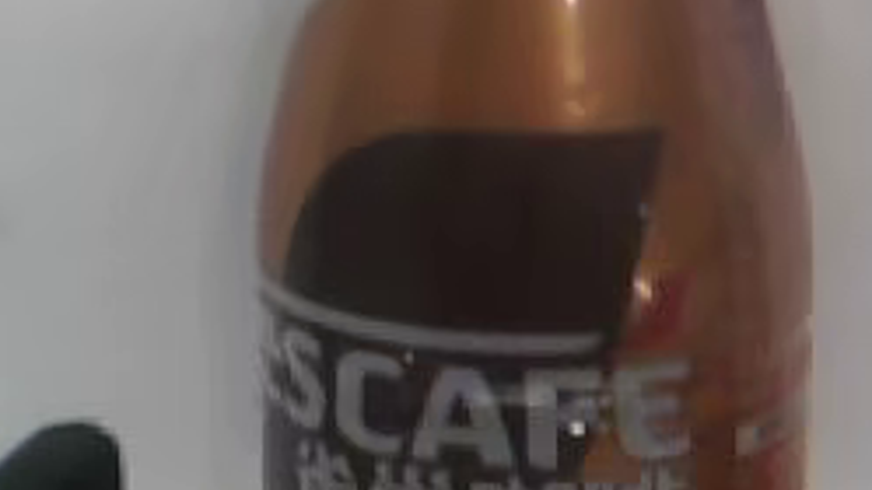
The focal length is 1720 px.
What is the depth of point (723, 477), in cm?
16.1
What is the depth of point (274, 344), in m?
0.167
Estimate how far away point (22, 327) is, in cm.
21.1
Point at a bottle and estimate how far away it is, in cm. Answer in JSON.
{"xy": [534, 232], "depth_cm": 15.2}
